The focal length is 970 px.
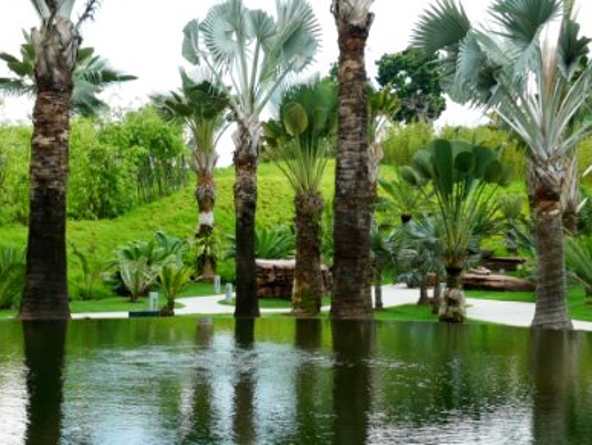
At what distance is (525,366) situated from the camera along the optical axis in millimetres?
9266

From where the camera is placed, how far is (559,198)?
14.7 metres

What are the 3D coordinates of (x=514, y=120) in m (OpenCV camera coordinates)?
(3.30, -1.57, 14.81)

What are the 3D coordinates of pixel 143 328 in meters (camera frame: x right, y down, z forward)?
(-1.91, 1.30, 12.05)

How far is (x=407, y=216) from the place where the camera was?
2147cm

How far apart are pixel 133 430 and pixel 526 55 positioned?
385 inches

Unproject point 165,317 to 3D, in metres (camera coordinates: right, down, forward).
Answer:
(-1.85, 1.33, 13.74)

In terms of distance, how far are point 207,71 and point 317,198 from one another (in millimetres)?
4036

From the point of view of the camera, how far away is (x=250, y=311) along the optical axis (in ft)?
55.6

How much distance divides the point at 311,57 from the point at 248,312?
17.6 feet

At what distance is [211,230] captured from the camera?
975 inches

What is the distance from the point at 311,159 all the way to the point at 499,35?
479cm

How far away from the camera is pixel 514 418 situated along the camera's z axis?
6.62 metres

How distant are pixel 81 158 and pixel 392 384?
68.0 feet

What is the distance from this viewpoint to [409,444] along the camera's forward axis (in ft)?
18.8

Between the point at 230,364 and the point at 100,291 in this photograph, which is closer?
the point at 230,364

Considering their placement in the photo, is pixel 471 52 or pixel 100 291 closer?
pixel 471 52

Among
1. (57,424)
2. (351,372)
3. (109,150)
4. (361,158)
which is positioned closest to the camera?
(57,424)

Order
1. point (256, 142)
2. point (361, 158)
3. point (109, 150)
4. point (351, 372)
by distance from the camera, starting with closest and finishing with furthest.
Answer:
point (351, 372) < point (361, 158) < point (256, 142) < point (109, 150)

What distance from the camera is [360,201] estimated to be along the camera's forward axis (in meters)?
13.8

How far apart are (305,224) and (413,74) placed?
1451 inches

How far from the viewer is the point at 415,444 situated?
18.8 ft

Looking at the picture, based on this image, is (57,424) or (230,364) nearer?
(57,424)
